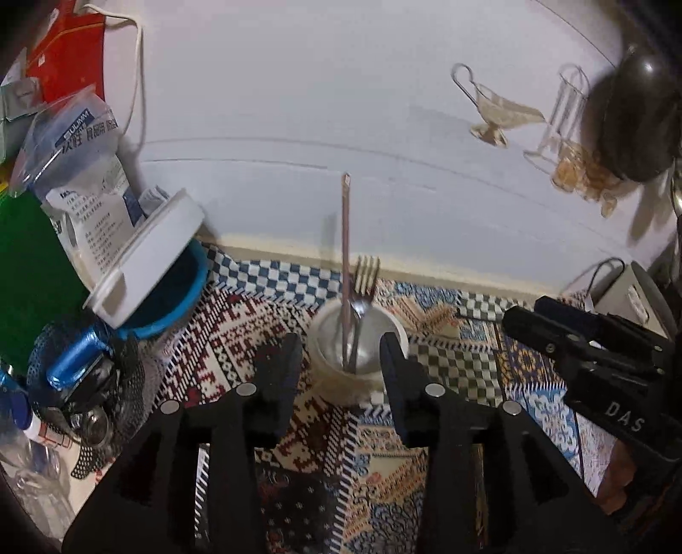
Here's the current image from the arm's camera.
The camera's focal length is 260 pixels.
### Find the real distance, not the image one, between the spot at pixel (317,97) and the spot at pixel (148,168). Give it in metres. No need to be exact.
0.26 m

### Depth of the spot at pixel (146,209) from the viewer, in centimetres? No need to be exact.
26 cm

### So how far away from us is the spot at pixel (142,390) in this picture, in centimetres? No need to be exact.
22 cm

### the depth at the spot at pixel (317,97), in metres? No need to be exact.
0.23 m

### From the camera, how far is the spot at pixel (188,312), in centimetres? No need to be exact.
32 cm

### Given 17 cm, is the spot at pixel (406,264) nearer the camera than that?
No

